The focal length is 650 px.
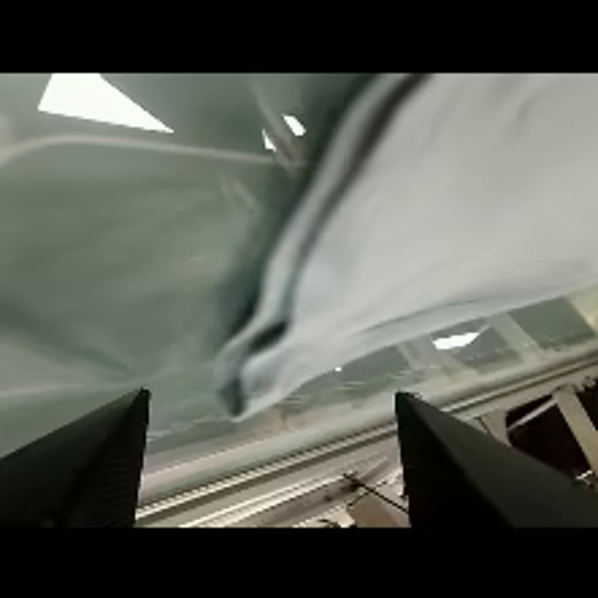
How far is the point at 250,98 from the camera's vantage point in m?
0.117

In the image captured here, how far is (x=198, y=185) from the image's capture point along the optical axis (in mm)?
128

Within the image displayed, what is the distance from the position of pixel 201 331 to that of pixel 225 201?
0.174ft

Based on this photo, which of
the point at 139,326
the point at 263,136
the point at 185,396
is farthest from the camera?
the point at 185,396

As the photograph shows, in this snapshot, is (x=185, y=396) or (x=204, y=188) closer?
(x=204, y=188)

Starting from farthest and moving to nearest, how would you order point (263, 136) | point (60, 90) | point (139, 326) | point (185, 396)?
point (185, 396)
point (139, 326)
point (263, 136)
point (60, 90)

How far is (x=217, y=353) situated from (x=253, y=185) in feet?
0.240

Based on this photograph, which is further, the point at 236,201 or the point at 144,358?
the point at 144,358

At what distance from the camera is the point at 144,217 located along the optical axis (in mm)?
129

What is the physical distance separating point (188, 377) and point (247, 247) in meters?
0.062

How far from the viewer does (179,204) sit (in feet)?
0.429

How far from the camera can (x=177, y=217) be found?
0.134 meters

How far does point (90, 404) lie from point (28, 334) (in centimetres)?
4.7

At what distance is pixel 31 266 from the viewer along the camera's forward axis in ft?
0.409

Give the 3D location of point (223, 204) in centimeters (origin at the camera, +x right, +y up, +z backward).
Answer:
(-1.6, 2.0, -13.7)

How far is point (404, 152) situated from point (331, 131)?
2.7 centimetres

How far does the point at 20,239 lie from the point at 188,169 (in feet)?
0.109

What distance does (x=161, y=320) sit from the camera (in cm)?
16.4

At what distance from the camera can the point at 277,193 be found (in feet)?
0.469

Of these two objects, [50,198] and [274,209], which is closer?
[50,198]

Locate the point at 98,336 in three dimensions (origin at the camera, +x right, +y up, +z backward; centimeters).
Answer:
(-4.9, -0.9, -15.6)

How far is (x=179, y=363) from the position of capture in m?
0.190

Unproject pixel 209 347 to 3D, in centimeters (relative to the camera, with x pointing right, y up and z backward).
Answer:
(-2.6, -1.4, -19.0)
